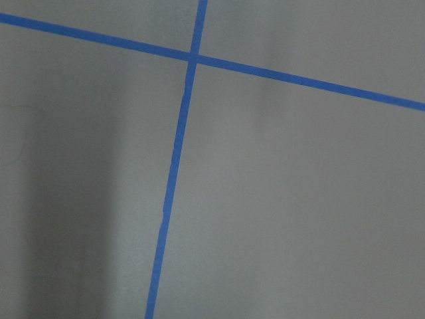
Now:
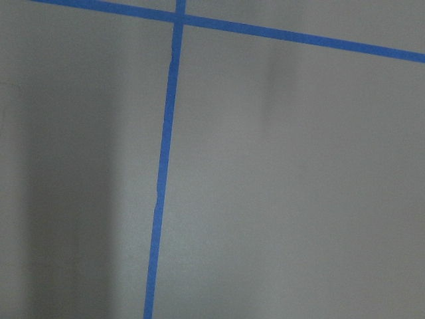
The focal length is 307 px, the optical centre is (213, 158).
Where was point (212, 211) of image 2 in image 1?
[212, 233]
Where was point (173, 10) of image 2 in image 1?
[188, 51]
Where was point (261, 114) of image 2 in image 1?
[262, 146]
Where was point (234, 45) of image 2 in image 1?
[241, 83]
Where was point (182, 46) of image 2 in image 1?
[194, 82]
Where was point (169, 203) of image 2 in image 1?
[173, 224]
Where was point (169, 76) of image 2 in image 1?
[180, 108]
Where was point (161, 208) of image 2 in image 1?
[166, 228]
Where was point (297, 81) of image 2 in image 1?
[295, 118]
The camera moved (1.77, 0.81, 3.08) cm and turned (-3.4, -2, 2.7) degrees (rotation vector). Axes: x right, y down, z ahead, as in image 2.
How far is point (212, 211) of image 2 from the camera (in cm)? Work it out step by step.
Same point in image 1: (212, 233)
Lens distortion: small
Without the rotation = (212, 233) rotated by (3.4, 2, -2.7) degrees = (226, 214)
Shift in x = 226 − 212 = 14 px
Pixels from centre = 226 − 213 = 13 px
Depth = (focal length × move right − pixels from centre × move ahead) / shift = (307 × 1.77 − 13 × 3.08) / 14 = (543.39 − 40.04) / 14 = 503.35 / 14 = 36.0 cm
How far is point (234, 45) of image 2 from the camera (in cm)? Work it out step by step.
Same point in image 1: (241, 83)
Lens distortion: small
Without the rotation = (241, 83) rotated by (3.4, 2, -2.7) degrees = (248, 62)
Shift in y = 62 − 45 = 17 px
Pixels from centre = 62 − 158 = -96 px
Depth = (focal length × move down − pixels from centre × move ahead) / shift = (307 × 0.81 − (-96) × 3.08) / 17 = (248.67 − (-295.68)) / 17 = 544.35 / 17 = 32.0 cm
